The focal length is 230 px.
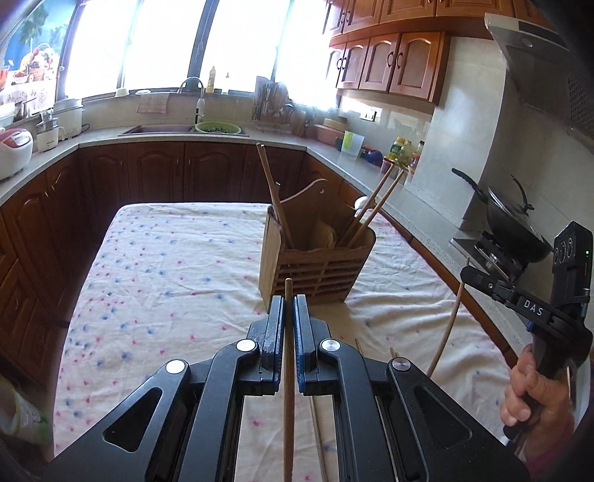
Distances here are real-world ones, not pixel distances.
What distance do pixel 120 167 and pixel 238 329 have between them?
125.4 centimetres

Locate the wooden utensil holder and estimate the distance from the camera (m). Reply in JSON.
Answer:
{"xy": [316, 260], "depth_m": 0.291}

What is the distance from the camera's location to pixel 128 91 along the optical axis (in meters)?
1.171

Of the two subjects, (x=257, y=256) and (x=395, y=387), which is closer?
(x=395, y=387)

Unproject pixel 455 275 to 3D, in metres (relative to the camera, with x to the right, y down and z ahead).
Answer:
(0.435, 0.082, 0.467)

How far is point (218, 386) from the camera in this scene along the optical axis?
0.054 metres

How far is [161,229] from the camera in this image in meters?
0.434

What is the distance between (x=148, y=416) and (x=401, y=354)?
1.175 ft

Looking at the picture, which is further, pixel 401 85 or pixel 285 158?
pixel 285 158

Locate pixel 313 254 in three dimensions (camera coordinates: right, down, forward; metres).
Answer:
(0.034, 0.014, 0.284)

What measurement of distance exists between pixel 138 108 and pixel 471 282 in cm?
194.7

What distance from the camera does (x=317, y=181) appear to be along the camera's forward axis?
301 mm

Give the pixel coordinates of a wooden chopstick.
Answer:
(289, 356)

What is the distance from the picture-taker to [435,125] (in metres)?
0.766

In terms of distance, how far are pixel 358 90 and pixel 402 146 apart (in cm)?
49.9

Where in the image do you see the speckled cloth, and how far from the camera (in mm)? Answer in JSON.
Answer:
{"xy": [160, 267], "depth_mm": 348}

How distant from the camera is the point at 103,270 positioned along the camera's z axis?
11.90 inches

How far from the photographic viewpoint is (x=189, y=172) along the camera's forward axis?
117.8 cm

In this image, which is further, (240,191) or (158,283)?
(240,191)

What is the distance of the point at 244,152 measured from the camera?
1214 millimetres
